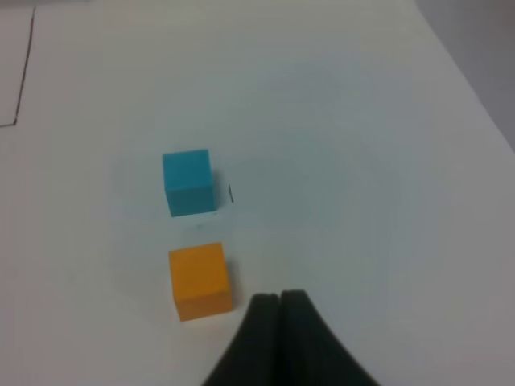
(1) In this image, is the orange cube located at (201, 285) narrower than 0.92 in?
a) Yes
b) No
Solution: b) No
